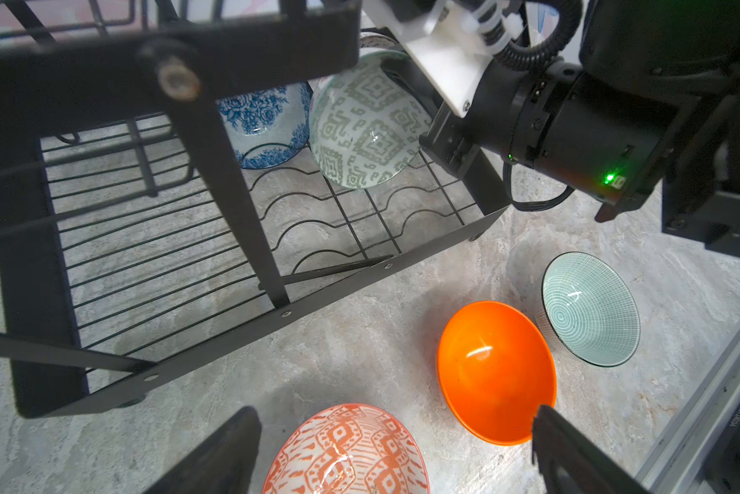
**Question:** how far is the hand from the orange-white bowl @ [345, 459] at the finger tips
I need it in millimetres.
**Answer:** 190 mm.

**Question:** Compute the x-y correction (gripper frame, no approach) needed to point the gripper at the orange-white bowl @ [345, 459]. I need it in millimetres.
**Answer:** To line the gripper up with the orange-white bowl @ [345, 459] in its own frame, it should move 42 mm left and 166 mm down.

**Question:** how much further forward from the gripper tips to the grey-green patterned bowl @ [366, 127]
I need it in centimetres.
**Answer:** 24.5 cm ahead.

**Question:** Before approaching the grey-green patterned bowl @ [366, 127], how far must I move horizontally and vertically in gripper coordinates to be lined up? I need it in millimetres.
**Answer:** In the tool frame, pointing the fingers straight at the grey-green patterned bowl @ [366, 127] calls for a shift of 26 mm left and 70 mm up.

